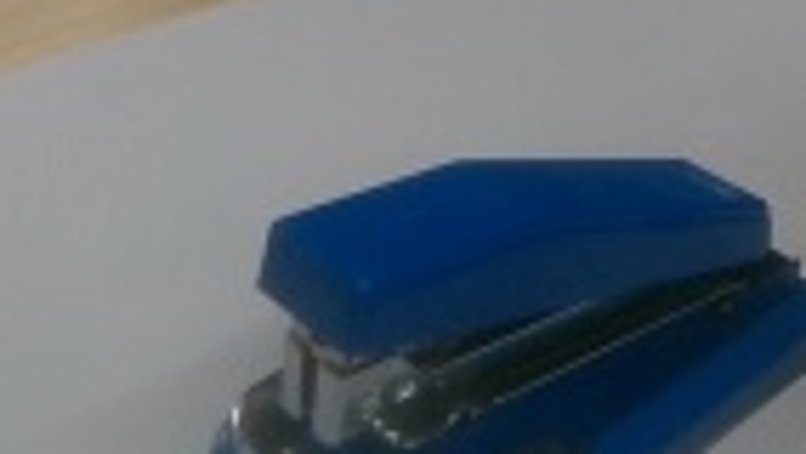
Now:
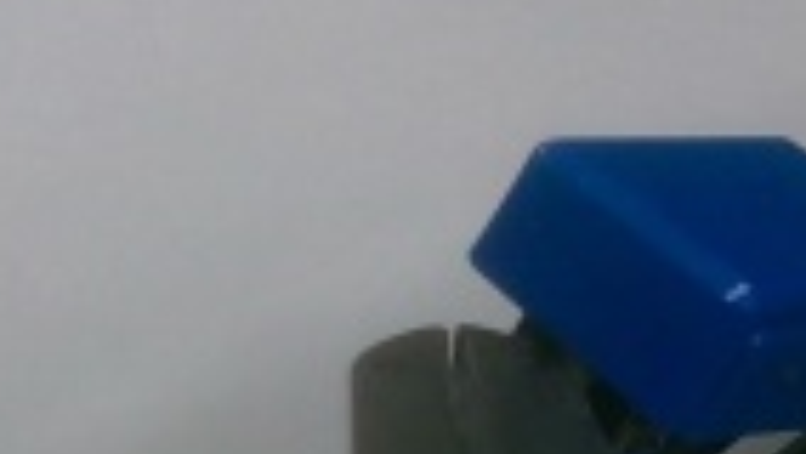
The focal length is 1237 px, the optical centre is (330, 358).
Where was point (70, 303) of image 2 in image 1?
[81, 263]
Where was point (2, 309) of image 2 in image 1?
[32, 268]
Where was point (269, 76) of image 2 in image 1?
[228, 116]
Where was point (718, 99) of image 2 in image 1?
[572, 115]
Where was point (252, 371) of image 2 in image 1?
[213, 299]
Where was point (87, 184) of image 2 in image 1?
[92, 190]
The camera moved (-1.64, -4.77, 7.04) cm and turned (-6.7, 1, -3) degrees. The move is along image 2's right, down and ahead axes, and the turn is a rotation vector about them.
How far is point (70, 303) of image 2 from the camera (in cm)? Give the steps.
Same point in image 1: (81, 263)
Lens distortion: small
With the camera's turn undone = (81, 263) rotated by (6.7, -1, 3) degrees = (63, 101)
Shift in y = 101 - 303 = -202 px
Pixels from centre = 101 - 358 = -257 px
Depth = (focal length * move down - pixels from centre * move ahead) / shift = (1237 * (-4.77) - (-257) * 7.04) / (-202) = (-5900.49 - (-1809.28)) / (-202) = -4091.21 / (-202) = 20.3 cm
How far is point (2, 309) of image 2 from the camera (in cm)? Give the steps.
Same point in image 1: (32, 268)
Lens distortion: small
With the camera's turn undone = (32, 268) rotated by (6.7, -1, 3) degrees = (13, 103)
Shift in y = 103 - 309 = -206 px
Pixels from centre = 103 - 358 = -255 px
Depth = (focal length * move down - pixels from centre * move ahead) / shift = (1237 * (-4.77) - (-255) * 7.04) / (-206) = (-5900.49 - (-1795.2)) / (-206) = -4105.29 / (-206) = 19.9 cm
